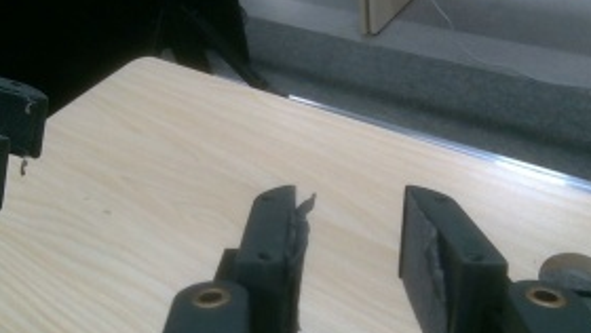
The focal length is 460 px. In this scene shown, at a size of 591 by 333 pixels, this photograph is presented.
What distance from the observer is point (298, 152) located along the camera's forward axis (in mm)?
432

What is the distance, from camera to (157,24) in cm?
146.0

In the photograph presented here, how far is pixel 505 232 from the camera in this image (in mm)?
335

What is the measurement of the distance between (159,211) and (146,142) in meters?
0.103

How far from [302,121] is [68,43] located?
997 millimetres

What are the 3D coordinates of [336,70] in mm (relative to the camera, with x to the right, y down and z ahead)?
(144, -329, 1602)

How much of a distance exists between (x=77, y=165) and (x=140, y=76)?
0.152 m

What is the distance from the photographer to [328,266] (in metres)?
0.338

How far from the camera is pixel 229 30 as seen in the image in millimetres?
1390

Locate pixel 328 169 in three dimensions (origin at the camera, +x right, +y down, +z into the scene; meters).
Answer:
(0.030, 0.003, 0.410)

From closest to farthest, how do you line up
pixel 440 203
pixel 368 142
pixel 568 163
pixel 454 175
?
pixel 440 203 → pixel 454 175 → pixel 368 142 → pixel 568 163

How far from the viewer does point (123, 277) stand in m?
0.360

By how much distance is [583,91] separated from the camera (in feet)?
4.363

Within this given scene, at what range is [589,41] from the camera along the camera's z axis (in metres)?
1.491

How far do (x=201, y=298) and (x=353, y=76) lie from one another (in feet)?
5.062

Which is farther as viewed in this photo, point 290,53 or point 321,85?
point 290,53

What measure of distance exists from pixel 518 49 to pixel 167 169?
1.434 meters

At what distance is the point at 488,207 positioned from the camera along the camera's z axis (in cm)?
35.3

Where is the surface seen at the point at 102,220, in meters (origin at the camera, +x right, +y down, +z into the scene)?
(-0.171, 0.048, 0.409)

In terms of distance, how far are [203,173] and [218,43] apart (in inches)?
41.54

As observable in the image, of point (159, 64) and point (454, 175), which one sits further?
point (159, 64)

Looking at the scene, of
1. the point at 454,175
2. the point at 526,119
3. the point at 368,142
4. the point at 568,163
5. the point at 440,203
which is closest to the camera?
the point at 440,203

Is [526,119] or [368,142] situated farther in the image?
[526,119]
